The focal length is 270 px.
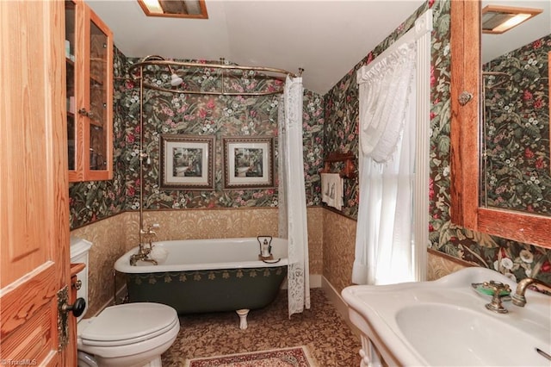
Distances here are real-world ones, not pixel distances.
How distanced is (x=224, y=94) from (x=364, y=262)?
2246 millimetres

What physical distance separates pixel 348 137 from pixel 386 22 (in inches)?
37.4

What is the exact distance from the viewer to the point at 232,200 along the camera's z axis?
3.09m

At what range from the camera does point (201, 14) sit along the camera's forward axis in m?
2.13

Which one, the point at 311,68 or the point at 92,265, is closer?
the point at 92,265

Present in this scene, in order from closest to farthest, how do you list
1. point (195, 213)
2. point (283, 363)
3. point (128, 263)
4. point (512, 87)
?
point (512, 87)
point (283, 363)
point (128, 263)
point (195, 213)

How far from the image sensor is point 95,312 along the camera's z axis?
7.51ft

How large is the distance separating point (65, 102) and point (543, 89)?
5.00 feet

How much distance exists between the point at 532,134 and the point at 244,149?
2488mm

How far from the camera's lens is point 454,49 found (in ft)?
3.85

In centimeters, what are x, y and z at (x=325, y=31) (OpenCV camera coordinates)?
(36, -112, 197)

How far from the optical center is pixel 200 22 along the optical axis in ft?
7.41

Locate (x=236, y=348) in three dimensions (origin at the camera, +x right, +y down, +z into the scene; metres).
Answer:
(-0.30, 1.26, 2.05)

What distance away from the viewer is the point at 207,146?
9.87ft

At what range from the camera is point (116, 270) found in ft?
7.02

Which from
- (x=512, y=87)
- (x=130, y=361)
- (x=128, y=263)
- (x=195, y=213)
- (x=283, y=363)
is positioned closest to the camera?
(x=512, y=87)

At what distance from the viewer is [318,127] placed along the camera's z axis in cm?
318

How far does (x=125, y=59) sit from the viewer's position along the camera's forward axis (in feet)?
9.39

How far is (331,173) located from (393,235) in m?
1.24

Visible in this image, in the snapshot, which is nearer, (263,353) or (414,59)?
(414,59)

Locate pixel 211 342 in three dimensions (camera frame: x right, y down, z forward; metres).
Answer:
(-0.51, 1.26, 2.12)

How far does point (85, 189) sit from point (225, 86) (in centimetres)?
175

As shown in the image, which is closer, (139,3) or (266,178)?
(139,3)
